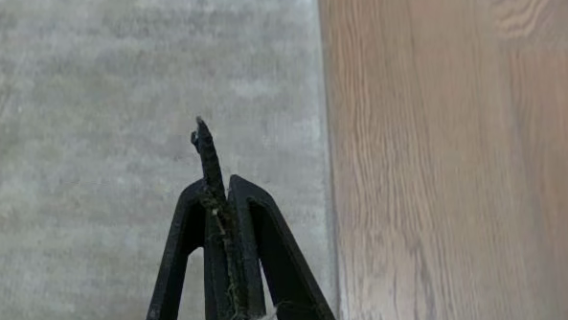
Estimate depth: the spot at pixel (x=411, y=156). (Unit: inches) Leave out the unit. 35.1
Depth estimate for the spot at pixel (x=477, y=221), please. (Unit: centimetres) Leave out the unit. 85.7
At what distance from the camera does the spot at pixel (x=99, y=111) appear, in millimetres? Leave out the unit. 844
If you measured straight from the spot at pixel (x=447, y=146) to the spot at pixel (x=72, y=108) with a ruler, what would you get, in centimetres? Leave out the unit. 51.9
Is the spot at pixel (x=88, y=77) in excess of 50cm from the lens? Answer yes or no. yes
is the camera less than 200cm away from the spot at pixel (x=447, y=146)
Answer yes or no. yes
